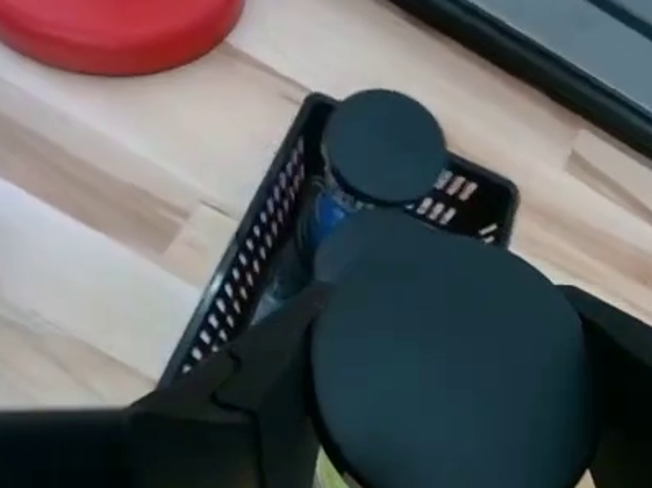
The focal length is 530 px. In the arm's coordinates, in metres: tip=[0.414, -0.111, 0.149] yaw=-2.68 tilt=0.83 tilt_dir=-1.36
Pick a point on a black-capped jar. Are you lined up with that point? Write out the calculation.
Black-capped jar: at (452, 374)
Going straight down, the gripper lands at: (444, 306)
Gap right in the image ~ -0.009 m
Gap up in the image ~ -0.018 m
Image right, in the arm's axes = (cos(yaw), sin(yaw)) = (cos(-2.68), sin(-2.68)) = (-0.895, -0.445)
Image up, in the arm's axes = (-sin(yaw), cos(yaw)) = (0.445, -0.895)
Move = gap right * image right + gap up * image up = -0.009 * (-0.895, -0.445) + (-0.018) * (0.445, -0.895) = (0.000, 0.020) m
Target = tip + move = (0.414, -0.111) + (0.000, 0.020) = (0.414, -0.091) m
Distance to move = sqrt(0.000**2 + 0.020**2) = 0.02000 m
Lined up (within 0.02 m)? 0.02000 >= 0.02, so no
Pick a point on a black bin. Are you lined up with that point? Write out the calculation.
Black bin: at (262, 253)
Going straight down, the gripper lands at: (444, 306)
Gap right in the image ~ -0.037 m
Gap up in the image ~ 0.058 m
Image right, in the arm's axes = (cos(yaw), sin(yaw)) = (cos(-2.68), sin(-2.68)) = (-0.895, -0.445)
Image up, in the arm's axes = (-sin(yaw), cos(yaw)) = (0.445, -0.895)
Move = gap right * image right + gap up * image up = -0.037 * (-0.895, -0.445) + 0.058 * (0.445, -0.895) = (0.059, -0.035) m
Target = tip + move = (0.414, -0.111) + (0.059, -0.035) = (0.473, -0.146) m
Distance to move = sqrt(0.059**2 + (-0.035)**2) = 0.069 m
Lined up (within 0.02 m)? 0.069 >= 0.02, so no
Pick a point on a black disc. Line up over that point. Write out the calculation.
Black disc: at (384, 146)
Going straight down, the gripper lands at: (444, 306)
Gap right in the image ~ 0.001 m
Gap up in the image ~ 0.074 m
Image right, in the arm's axes = (cos(yaw), sin(yaw)) = (cos(-2.68), sin(-2.68)) = (-0.895, -0.445)
Image up, in the arm's axes = (-sin(yaw), cos(yaw)) = (0.445, -0.895)
Move = gap right * image right + gap up * image up = 0.001 * (-0.895, -0.445) + 0.074 * (0.445, -0.895) = (0.032, -0.067) m
Target = tip + move = (0.414, -0.111) + (0.032, -0.067) = (0.446, -0.178) m
Distance to move = sqrt(0.032**2 + (-0.067)**2) = 0.074 m
Lined up already (within 0.02 m)? 0.074 >= 0.02, so no
